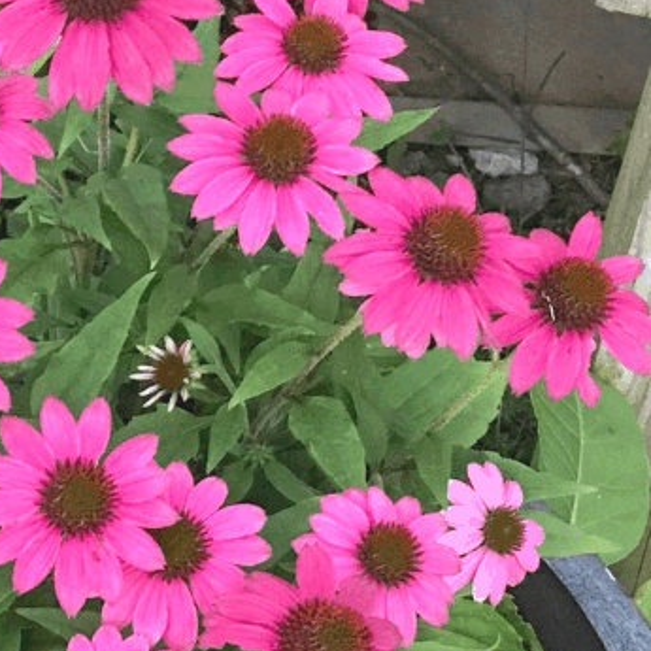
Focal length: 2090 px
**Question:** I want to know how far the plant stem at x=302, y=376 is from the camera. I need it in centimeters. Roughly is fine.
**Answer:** 87 cm.

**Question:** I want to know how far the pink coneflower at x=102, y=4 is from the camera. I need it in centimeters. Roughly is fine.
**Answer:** 74 cm.

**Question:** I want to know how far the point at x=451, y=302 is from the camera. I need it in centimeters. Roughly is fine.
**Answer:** 74 cm.

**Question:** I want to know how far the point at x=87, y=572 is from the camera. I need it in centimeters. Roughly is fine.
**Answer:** 74 cm.

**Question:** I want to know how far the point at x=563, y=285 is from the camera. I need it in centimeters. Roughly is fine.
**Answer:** 77 cm.

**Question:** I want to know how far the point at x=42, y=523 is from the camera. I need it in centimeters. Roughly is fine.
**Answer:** 75 cm.

